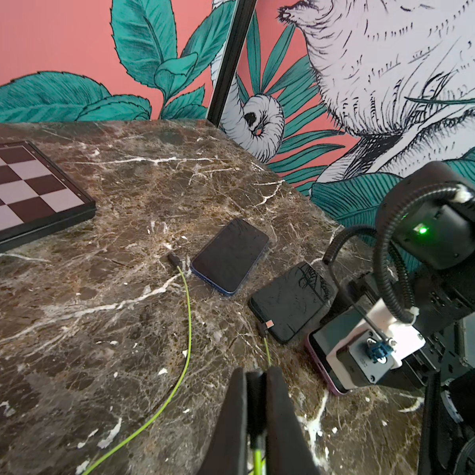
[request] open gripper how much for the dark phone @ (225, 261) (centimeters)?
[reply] Probably around 7.2 centimeters.
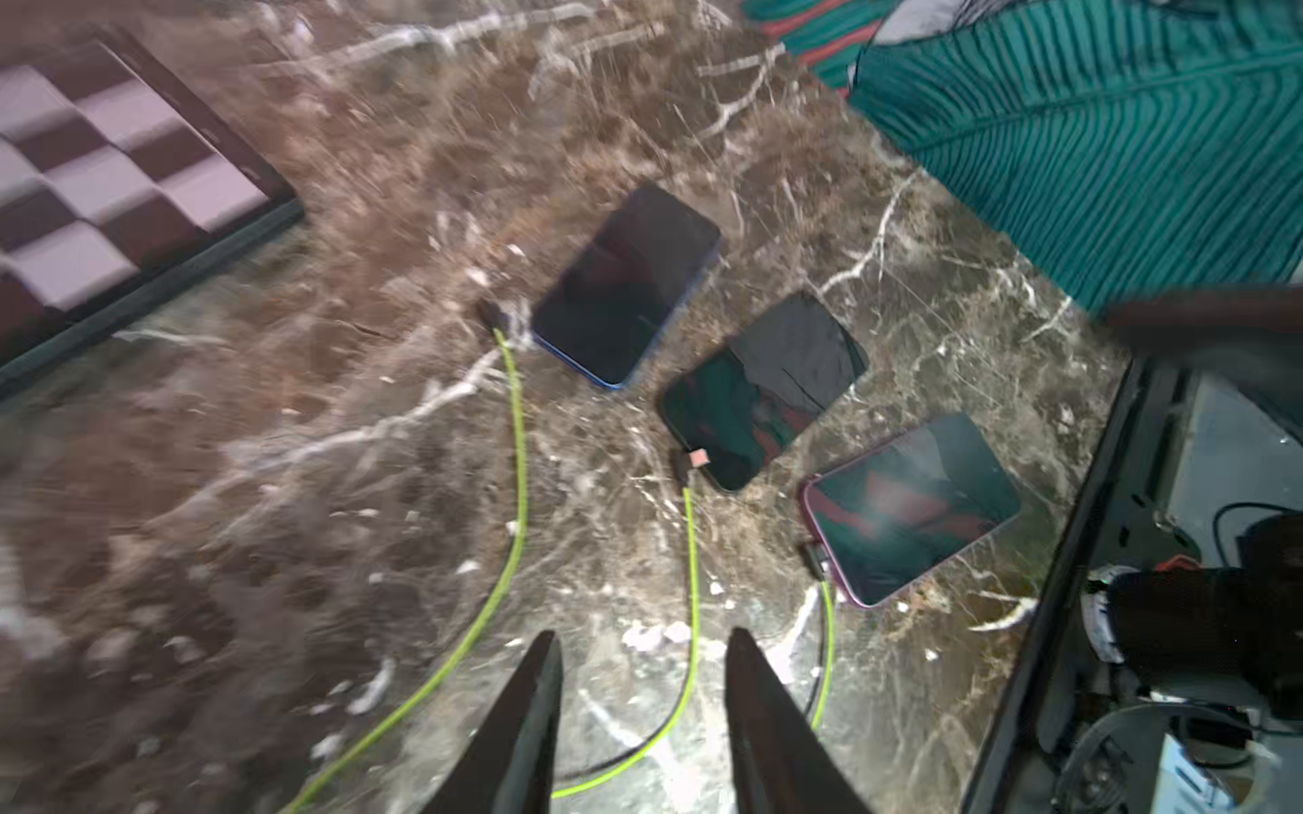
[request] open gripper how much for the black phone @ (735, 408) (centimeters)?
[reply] Probably around 7.0 centimeters.
